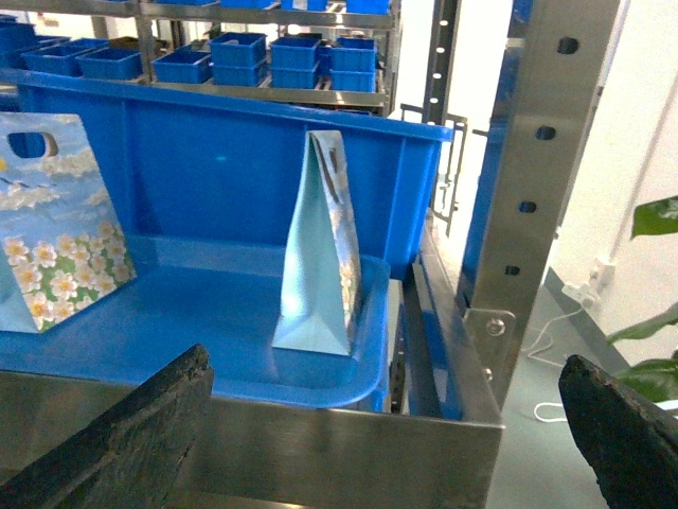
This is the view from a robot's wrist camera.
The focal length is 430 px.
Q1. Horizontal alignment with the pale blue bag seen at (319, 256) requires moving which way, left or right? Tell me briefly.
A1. Left, that's it.

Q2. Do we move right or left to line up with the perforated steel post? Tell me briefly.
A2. Going by the photo, right.

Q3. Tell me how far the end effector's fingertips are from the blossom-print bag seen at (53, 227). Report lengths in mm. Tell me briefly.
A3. roughly 328 millimetres

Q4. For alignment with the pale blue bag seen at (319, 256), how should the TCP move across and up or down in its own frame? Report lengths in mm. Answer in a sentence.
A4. The gripper should go 33 millimetres left and 73 millimetres down.

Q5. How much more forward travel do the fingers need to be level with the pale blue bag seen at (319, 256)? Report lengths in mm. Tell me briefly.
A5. Roughly 183 millimetres.

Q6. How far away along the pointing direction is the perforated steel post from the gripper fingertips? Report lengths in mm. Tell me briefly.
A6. Around 195 millimetres to go.

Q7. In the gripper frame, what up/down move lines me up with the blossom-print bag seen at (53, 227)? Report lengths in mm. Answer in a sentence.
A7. Move the gripper 66 millimetres down.

